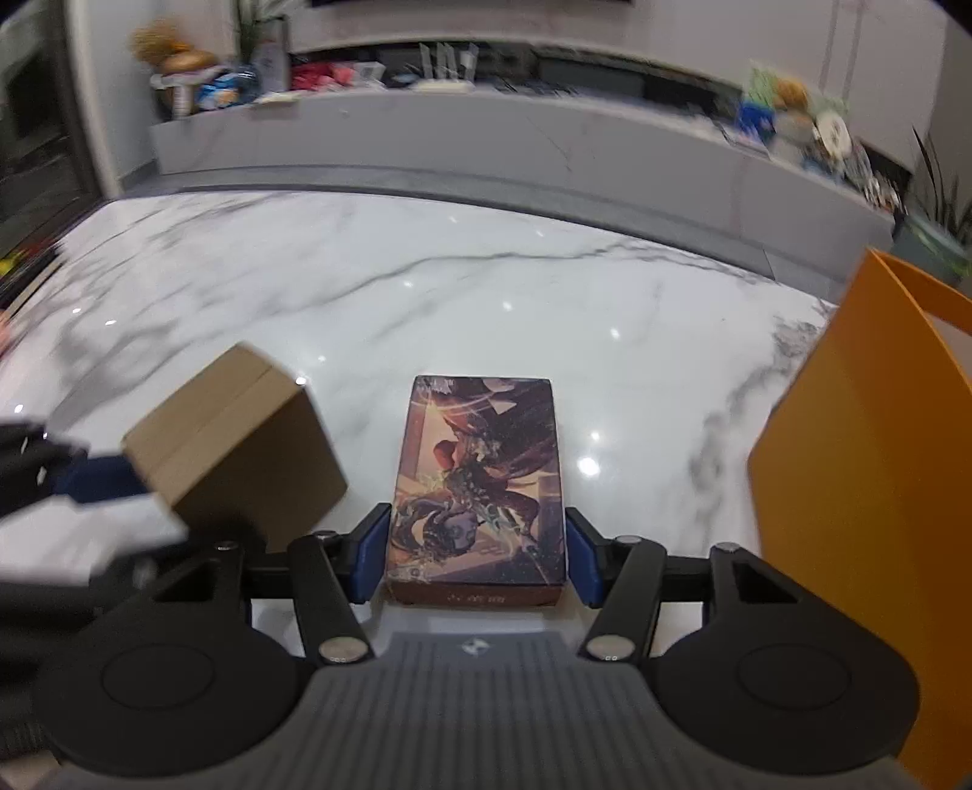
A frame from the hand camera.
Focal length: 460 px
Grasp planning: width of the picture box at (480,487)?
Probably around 5.1 centimetres.
Camera-to-orange bin at (863,487) range?
The camera is 9.4 centimetres from the orange bin at (863,487).
What distance separates the picture box at (480,487) from the camera?
About 13.7 centimetres from the camera.
